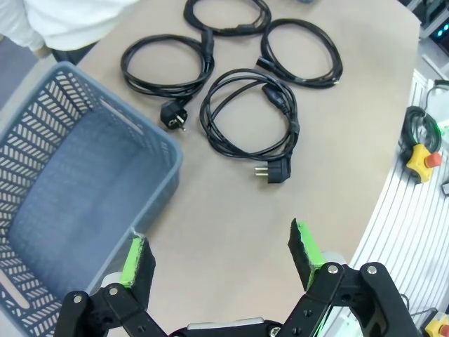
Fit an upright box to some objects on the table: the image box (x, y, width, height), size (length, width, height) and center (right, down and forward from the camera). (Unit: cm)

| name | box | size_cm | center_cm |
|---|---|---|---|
| black power cable | [199, 69, 101, 114] | [18.8, 15.6, 3.3] | [4.3, -8.5, 38.8] |
| black power cable | [121, 30, 94, 100] | [18.6, 15.4, 3.3] | [-10.2, -16.5, 39.3] |
| black power cable | [257, 19, 86, 70] | [16.9, 15.4, 1.6] | [14.9, -22.0, 43.7] |

